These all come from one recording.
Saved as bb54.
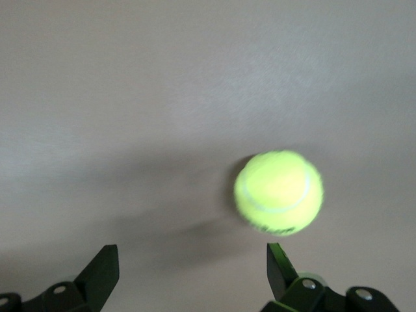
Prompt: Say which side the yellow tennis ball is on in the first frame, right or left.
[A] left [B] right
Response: [B] right

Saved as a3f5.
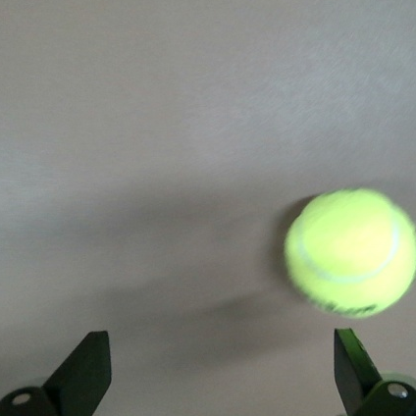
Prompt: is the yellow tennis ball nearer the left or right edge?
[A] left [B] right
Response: [B] right

